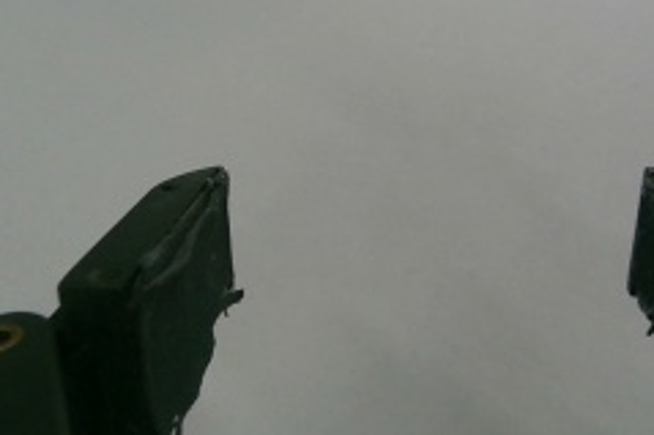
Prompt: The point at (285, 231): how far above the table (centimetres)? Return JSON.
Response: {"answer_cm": 0.0}

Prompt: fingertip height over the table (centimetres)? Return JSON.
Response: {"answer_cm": 6.7}

